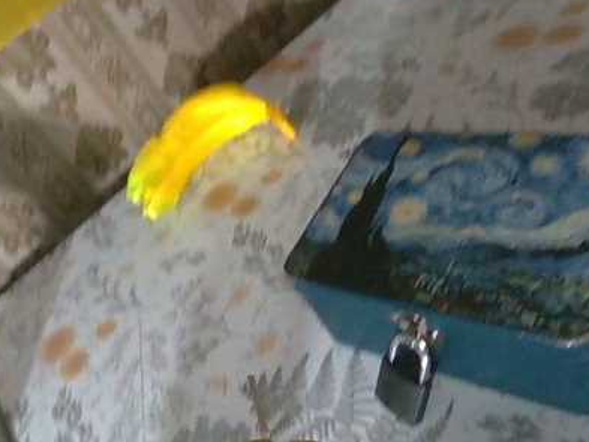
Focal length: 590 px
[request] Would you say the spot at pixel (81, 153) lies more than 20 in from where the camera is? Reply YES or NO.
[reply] YES.
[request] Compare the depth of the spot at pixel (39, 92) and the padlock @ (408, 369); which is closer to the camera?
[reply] The padlock @ (408, 369).
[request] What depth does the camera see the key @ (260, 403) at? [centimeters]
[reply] 38.1 cm.
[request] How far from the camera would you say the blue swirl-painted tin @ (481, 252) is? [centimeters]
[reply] 29.6 cm.
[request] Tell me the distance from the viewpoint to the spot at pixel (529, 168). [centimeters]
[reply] 32.1 cm.
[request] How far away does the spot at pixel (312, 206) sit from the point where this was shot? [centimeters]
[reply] 49.8 cm.
